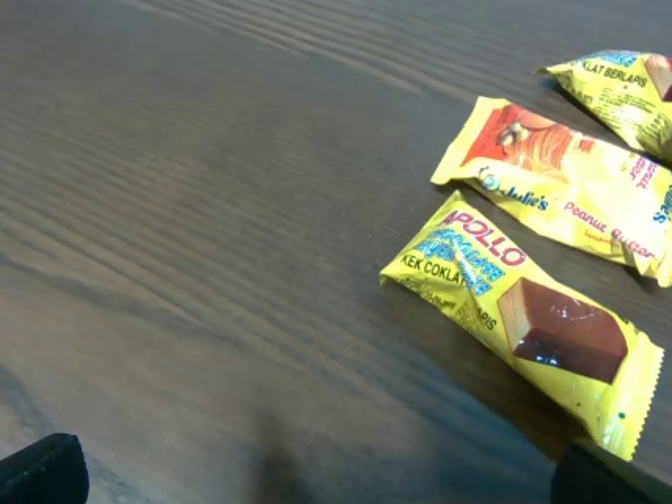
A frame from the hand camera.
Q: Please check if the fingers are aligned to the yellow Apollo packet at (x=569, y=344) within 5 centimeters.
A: No
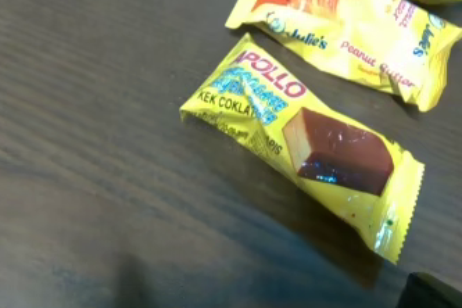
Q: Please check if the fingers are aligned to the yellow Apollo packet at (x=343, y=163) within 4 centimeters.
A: No
